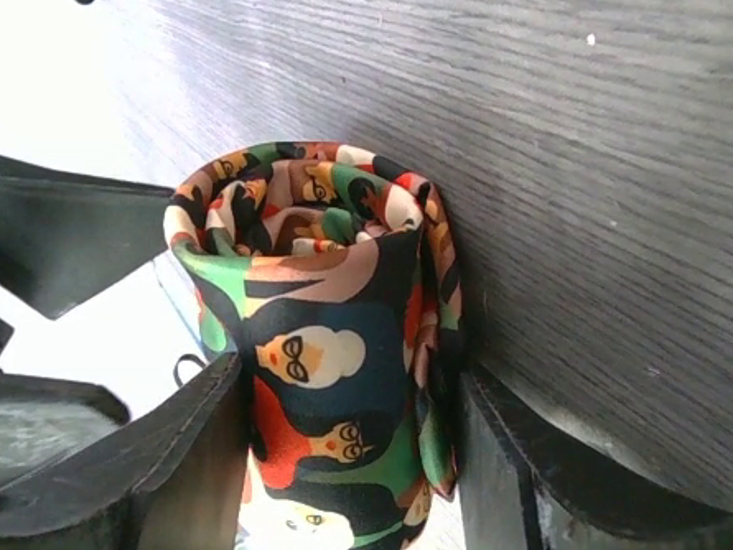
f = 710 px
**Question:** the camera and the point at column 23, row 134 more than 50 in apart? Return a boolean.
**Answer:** false

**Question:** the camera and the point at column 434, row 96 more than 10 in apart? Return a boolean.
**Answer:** false

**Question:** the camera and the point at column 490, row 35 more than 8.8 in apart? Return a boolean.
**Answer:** false

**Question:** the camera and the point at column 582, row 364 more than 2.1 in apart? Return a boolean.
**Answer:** true

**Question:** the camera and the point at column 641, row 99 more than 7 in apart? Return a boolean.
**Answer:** false

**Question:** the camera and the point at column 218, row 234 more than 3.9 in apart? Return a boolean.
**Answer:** true

